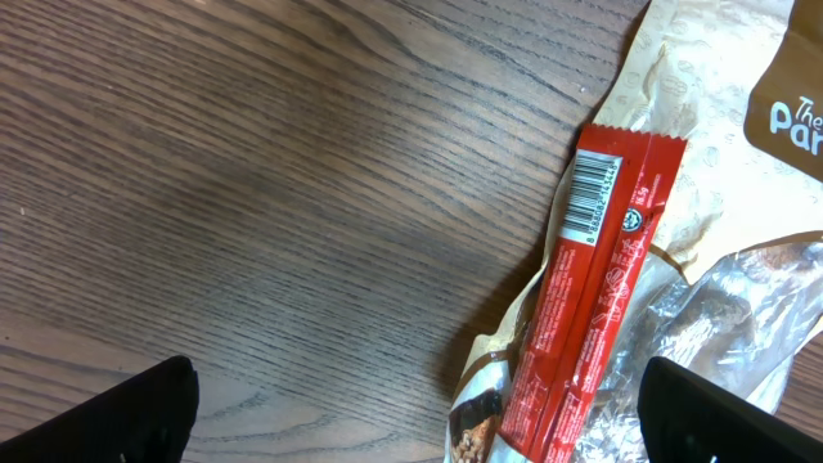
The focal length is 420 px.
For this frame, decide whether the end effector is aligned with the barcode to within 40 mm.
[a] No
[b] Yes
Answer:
a
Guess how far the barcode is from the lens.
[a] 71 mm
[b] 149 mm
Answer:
b
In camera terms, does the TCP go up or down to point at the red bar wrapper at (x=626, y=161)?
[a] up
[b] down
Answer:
a
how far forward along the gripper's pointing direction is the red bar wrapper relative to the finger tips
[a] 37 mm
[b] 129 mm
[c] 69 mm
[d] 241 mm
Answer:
c
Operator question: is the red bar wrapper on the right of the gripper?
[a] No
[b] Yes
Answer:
b
